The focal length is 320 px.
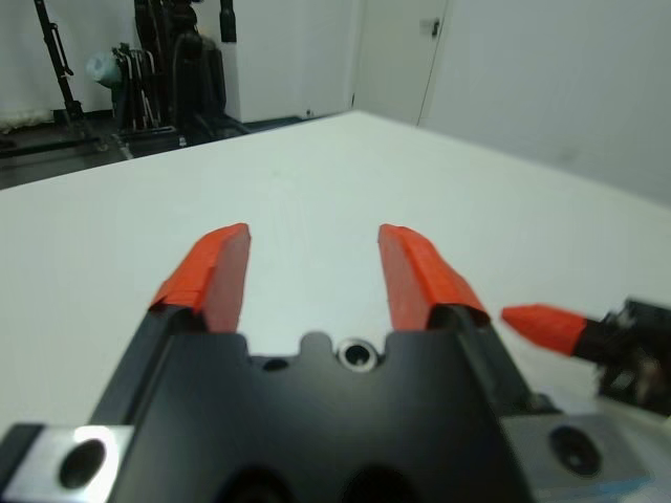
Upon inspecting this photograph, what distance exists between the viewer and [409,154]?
26.25 inches

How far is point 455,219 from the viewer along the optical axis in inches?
18.08

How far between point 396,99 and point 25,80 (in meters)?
3.35

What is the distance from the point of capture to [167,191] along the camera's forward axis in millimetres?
478

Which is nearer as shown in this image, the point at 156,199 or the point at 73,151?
the point at 156,199

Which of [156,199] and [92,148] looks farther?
[92,148]

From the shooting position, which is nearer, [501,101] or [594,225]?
[594,225]

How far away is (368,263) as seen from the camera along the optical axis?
0.36 metres

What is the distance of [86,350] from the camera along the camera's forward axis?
0.26m

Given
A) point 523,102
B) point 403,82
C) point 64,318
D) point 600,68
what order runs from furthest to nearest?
point 403,82
point 523,102
point 600,68
point 64,318

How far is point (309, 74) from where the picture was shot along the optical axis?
330.4 cm

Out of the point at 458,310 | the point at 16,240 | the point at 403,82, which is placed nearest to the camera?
the point at 458,310

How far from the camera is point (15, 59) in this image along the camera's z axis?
2555mm

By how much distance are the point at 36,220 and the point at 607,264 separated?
28.65 inches

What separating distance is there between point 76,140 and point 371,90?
2.73m

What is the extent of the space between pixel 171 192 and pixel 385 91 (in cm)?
323.7

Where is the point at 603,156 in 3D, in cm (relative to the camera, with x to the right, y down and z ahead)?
(186.0, -69.0, 199.6)

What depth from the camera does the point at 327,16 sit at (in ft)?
10.10

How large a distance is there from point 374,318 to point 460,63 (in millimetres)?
2927

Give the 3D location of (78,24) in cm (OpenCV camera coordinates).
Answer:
(-202.8, -204.1, 260.8)

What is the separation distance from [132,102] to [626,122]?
348.0cm

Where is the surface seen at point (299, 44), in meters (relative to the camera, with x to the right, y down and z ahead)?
(-0.159, -2.154, 3.092)

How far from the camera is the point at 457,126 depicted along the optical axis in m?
2.67
